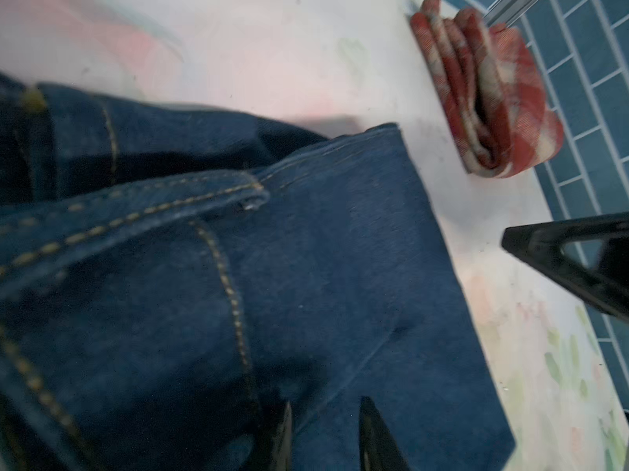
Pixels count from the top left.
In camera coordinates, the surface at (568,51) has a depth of 0.47 meters.
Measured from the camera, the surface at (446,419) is 0.13 meters away.
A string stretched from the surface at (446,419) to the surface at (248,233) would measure 0.14 meters.
